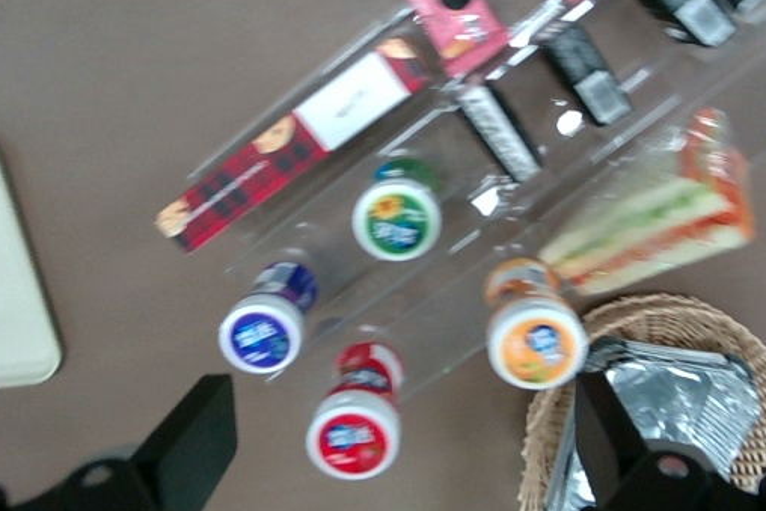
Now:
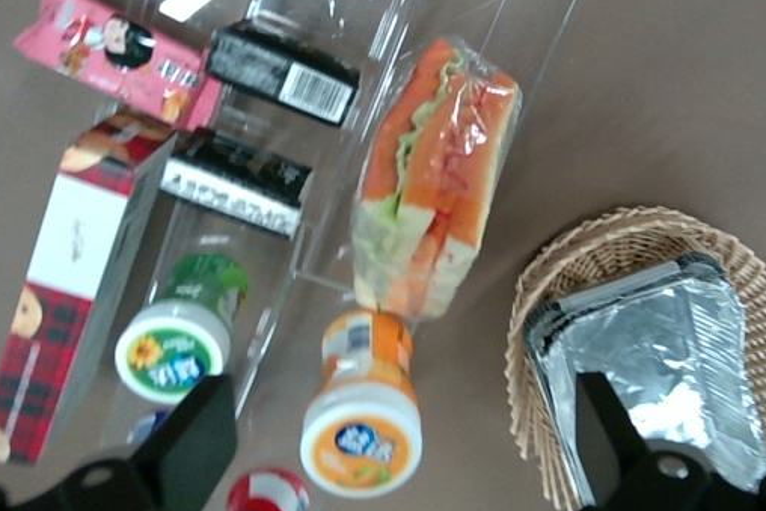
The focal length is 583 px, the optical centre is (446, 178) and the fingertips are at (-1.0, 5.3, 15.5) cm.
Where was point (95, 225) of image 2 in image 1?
[370, 101]
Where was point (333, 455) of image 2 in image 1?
[520, 343]
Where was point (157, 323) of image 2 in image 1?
[409, 191]
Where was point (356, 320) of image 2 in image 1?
[534, 265]
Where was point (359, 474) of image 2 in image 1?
[526, 365]
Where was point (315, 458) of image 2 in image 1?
[508, 339]
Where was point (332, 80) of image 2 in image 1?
[618, 95]
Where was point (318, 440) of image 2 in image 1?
[520, 326]
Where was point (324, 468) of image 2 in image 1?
[508, 349]
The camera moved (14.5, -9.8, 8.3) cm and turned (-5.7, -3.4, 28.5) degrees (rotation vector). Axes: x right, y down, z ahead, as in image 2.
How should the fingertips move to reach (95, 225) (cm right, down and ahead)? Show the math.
Same point in image 1: (370, 101)
Lens distortion: small
With the camera's turn undone = (370, 101) rotated by (5.7, 3.4, -28.5) degrees = (361, 82)
Disparity in x = 361 - 95 = 266 px
Pixels from centre = 361 - 446 = -85 px
Depth = (focal length · move right - pixels from centre · move ahead) / disparity = (583 · 14.5 - (-85) · 8.3) / 266 = (8453.5 - (-705.5)) / 266 = 9159 / 266 = 34.4 cm
Right of the camera ≈ -21.0 cm
Down from the camera ≈ 2.8 cm
From the fingertips = (right, down, depth) - fingertips = (-21.0, 2.8, 34.4) - (-1.0, 5.3, 15.5) = (-20.0, -2.5, 18.9) cm
Between the fingers? no
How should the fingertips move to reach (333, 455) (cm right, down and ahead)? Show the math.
Same point in image 1: (520, 343)
Lens distortion: small
With the camera's turn undone = (520, 343) rotated by (5.7, 3.4, -28.5) degrees = (608, 223)
Disparity in x = 608 - 333 = 275 px
Pixels from centre = 608 - 446 = 162 px
Depth = (focal length · move right - pixels from centre · move ahead) / disparity = (583 · 14.5 - 162 · 8.3) / 275 = (8453.5 - 1344.6) / 275 = 7108.9 / 275 = 25.9 cm
Right of the camera = (x - centre x) · depth / focal length = (333 - 446) · 25.9 / 583 = -5.0 cm
Down from the camera = (y - centre y) · depth / focal length = (455 - 178) · 25.9 / 583 = 12.3 cm
From the fingertips = (right, down, depth) - fingertips = (-5.0, 12.3, 25.9) - (-1.0, 5.3, 15.5) = (-4.0, 7.0, 10.4) cm
Between the fingers? no
